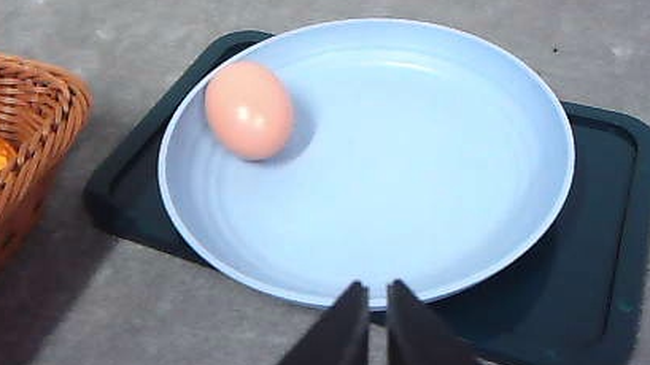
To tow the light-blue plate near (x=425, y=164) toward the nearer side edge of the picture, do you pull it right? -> yes
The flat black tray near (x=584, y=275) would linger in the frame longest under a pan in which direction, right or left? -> right
